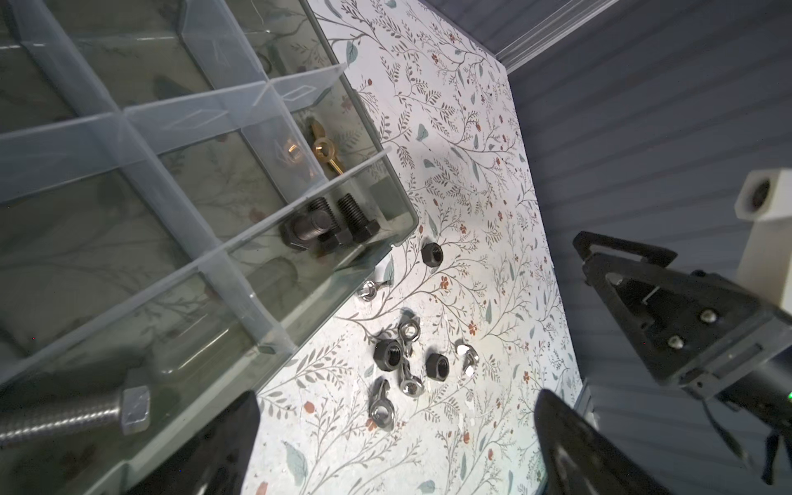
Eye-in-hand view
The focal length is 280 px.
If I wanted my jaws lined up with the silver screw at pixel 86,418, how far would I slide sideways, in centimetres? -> left by 12.9 cm
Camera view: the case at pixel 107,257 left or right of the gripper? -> left
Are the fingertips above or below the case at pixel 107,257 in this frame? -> below
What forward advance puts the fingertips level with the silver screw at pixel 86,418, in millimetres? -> about 11 mm
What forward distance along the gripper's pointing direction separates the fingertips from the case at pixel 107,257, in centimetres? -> about 6.2 cm
